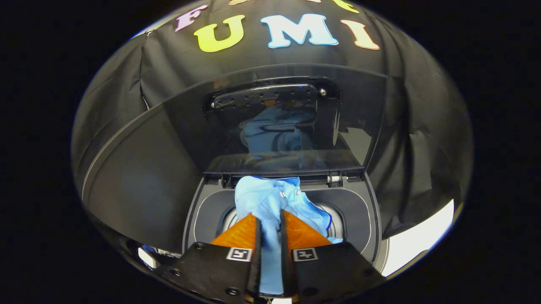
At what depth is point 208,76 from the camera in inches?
23.46

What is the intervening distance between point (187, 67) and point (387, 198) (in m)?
1.594

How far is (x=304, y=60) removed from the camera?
0.506 metres

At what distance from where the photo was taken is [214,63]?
0.545 metres

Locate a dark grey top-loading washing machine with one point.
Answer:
[367, 211]

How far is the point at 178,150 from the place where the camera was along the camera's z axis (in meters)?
0.274

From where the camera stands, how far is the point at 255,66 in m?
0.564

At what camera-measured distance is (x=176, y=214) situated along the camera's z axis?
9.96 inches

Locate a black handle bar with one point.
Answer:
[266, 97]

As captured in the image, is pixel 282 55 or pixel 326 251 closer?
pixel 326 251

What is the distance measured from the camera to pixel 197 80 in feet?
1.963

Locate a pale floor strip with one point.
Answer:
(418,240)

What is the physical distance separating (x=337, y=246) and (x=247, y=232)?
0.237 feet

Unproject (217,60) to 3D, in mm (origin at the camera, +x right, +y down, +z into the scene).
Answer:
(-320, -626, 530)

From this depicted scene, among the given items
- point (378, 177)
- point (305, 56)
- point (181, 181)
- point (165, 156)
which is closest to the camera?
point (165, 156)

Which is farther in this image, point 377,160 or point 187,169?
point 377,160

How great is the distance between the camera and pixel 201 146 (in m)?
0.284

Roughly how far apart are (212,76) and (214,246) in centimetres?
86.2

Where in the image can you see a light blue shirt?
(270, 198)

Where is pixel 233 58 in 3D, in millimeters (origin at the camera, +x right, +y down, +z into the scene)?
(-216, -614, 527)

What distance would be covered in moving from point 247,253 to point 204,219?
286 millimetres
